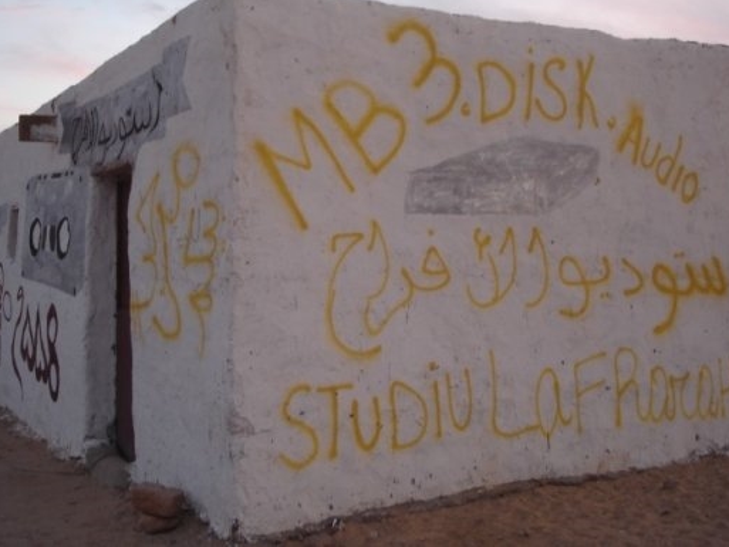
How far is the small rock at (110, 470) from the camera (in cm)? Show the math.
Edges: (90, 472), (130, 472)
True span ~ 27.2 cm
Apparent span = 130 - 90 = 40 px
Focal length ~ 900 px
Distance = focal length * true span / apparent span = 900 * 27.2 / 40 = 612.0 cm
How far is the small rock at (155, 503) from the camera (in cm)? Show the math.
Edges: (130, 495), (186, 506)
True span ~ 31.8 cm
Apparent span = sqrt((186 - 130)**2 + (506 - 495)**2) = 57 px
Distance = focal length * true span / apparent span = 900 * 31.8 / 57 = 502.1 cm
